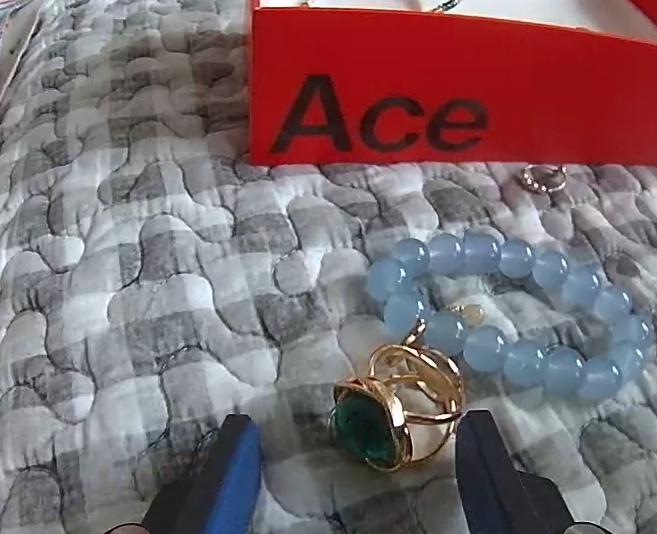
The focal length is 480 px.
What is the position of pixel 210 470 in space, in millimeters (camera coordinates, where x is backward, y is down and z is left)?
(-97, 36, 21)

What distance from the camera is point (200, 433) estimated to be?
0.410 ft

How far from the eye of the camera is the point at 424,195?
0.19 m

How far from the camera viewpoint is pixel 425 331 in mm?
146

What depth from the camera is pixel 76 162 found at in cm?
18.4

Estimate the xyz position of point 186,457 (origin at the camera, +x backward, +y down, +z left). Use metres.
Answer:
(-0.121, 0.042, 0.032)

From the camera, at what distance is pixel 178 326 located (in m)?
0.14

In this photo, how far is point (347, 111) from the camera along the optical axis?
0.580ft

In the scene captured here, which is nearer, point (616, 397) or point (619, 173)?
point (616, 397)

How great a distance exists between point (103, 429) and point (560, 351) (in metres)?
0.12

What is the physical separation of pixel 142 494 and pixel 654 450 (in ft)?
0.41

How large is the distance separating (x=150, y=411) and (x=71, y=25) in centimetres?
22.4

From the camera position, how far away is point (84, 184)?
0.18 metres

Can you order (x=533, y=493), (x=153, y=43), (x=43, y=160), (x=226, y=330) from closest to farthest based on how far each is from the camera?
1. (x=533, y=493)
2. (x=226, y=330)
3. (x=43, y=160)
4. (x=153, y=43)

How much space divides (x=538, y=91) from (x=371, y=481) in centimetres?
13.5

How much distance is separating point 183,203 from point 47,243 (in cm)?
4.5

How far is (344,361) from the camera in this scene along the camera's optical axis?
0.14m

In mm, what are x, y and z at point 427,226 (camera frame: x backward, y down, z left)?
(-178, -13, -31)

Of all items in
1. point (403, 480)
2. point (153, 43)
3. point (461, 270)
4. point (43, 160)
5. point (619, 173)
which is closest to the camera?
point (403, 480)

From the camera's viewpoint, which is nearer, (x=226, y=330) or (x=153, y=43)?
(x=226, y=330)

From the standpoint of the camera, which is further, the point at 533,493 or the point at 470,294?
the point at 470,294

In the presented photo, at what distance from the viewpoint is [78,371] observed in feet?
0.44

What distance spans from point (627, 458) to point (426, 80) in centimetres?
12.4
